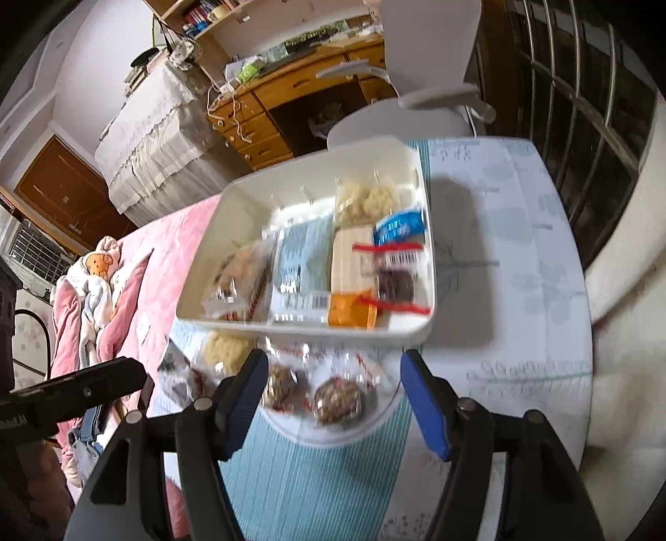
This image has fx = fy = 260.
Operator: Less than 50 cm from the camera: is that where the spot at (x=391, y=433) is?
Robot: Yes
Operator: Depth check: is the spot at (x=298, y=212) in front of the spot at (x=398, y=284) from the camera's point of view?
Robot: No
Operator: How far does the spot at (x=382, y=351) lie from the point of view of this shot?
Robot: About 26.2 cm
Operator: Is the spot at (x=317, y=442) more in the foreground than the spot at (x=155, y=262)?
Robot: Yes
Operator: How far is the spot at (x=382, y=351) located from the spot at (x=232, y=389)?
Robot: About 19.8 cm
Operator: If I'm looking through this camera, how far away is the spot at (x=232, y=389)?
Robot: About 8.9 cm
